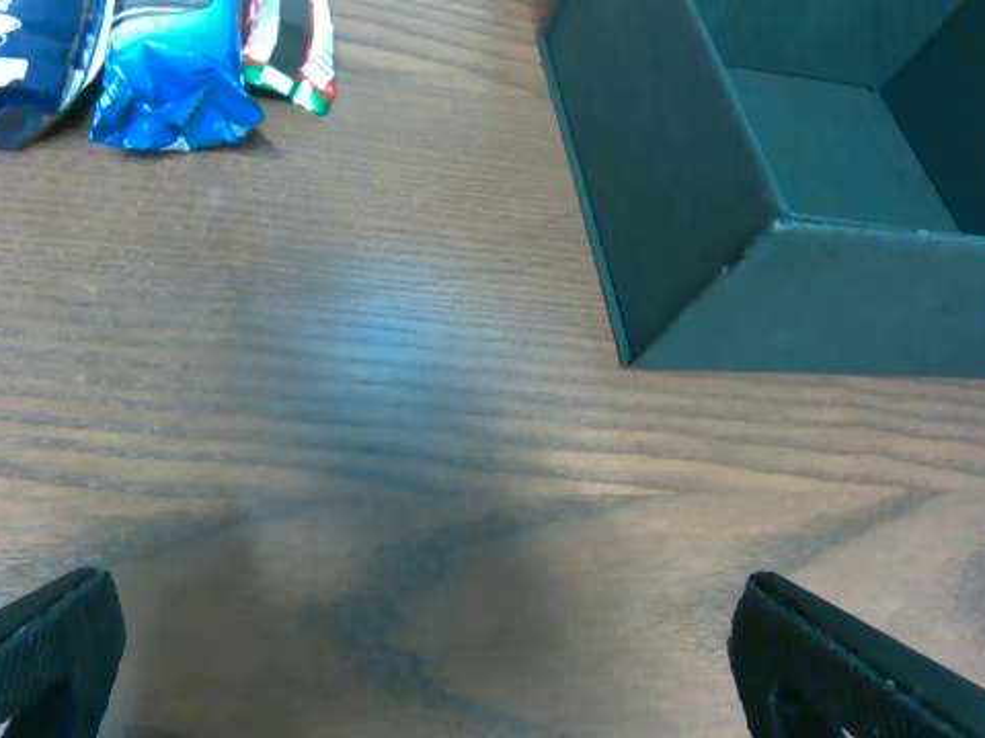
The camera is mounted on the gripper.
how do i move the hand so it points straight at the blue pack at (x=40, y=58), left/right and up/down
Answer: You point straight at the blue pack at (x=40, y=58) after moving 4.7 inches to the left and 2.7 inches up.
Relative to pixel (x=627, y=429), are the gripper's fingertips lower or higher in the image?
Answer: The gripper's fingertips are lower in the image.
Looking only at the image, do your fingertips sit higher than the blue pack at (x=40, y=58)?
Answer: No.
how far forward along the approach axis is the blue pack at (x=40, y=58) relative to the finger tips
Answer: The fingertips would come level with the blue pack at (x=40, y=58) after a forward move of 6.1 inches.
